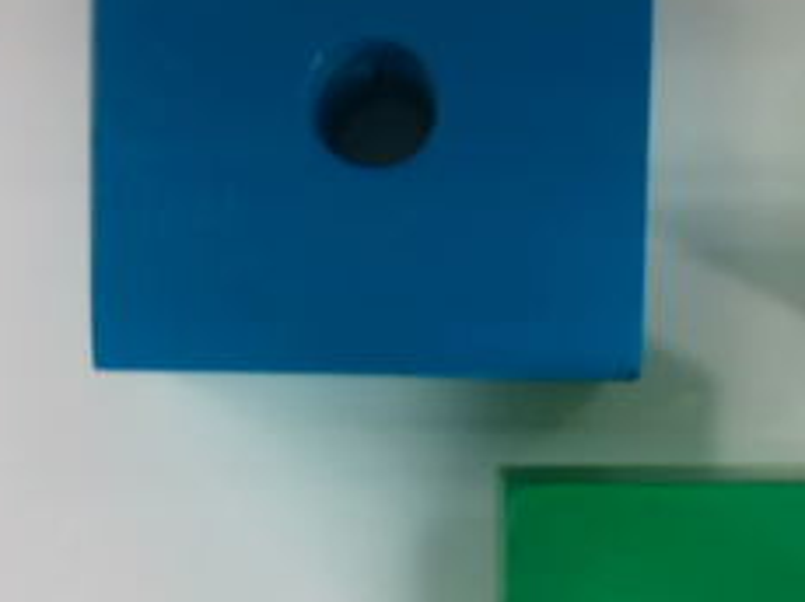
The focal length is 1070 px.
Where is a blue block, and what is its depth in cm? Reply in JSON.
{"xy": [271, 239], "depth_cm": 13.5}
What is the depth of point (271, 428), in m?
0.165
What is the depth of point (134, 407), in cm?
16.5
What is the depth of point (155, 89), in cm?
13.4
